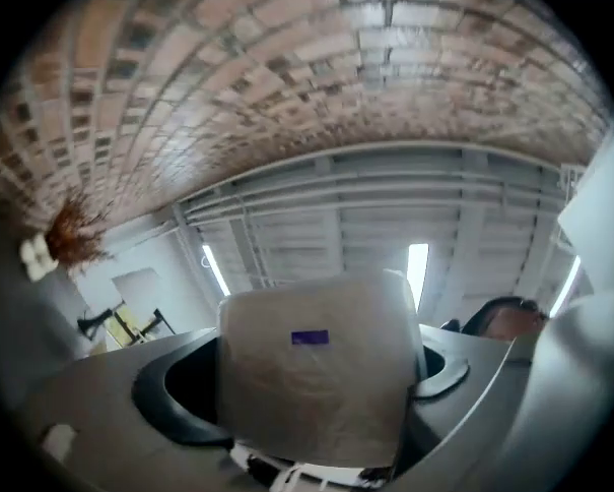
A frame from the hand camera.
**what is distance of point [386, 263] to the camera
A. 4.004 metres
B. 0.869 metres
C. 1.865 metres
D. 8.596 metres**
C. 1.865 metres

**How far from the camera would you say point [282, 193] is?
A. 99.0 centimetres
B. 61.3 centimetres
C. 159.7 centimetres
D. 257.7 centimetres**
C. 159.7 centimetres

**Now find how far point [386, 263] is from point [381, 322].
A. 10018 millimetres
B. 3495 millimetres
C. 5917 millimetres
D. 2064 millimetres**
D. 2064 millimetres

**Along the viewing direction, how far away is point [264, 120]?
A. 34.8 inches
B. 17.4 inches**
B. 17.4 inches

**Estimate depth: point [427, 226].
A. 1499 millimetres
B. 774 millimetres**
A. 1499 millimetres

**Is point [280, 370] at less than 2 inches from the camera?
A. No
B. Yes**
A. No

